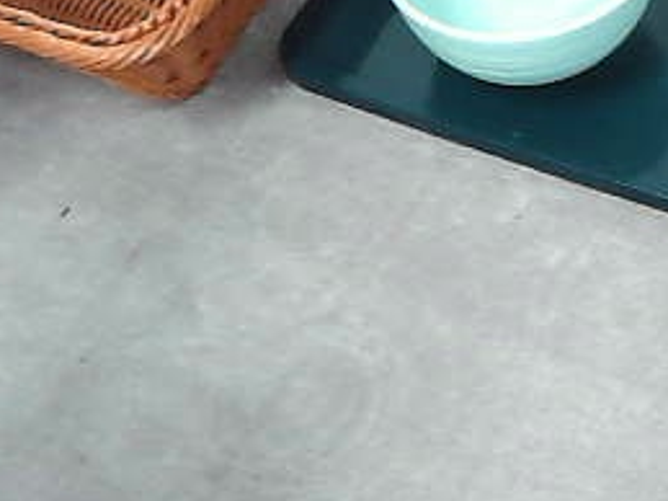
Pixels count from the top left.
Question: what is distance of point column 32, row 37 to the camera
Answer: about 50.3 cm

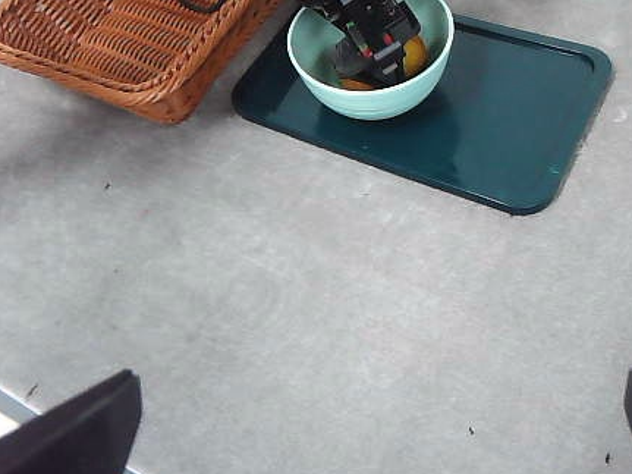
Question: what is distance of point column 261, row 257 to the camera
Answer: about 45.5 cm

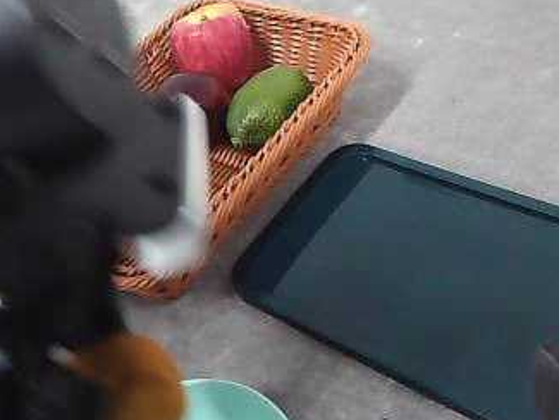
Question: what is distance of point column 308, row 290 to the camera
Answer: about 51.8 cm

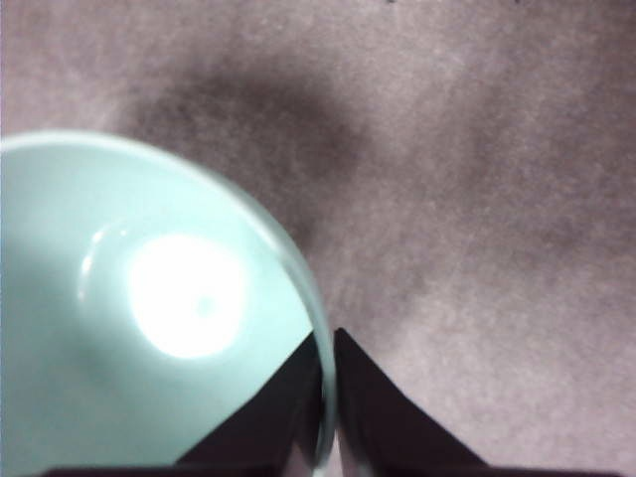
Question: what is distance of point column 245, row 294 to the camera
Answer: about 14.5 cm

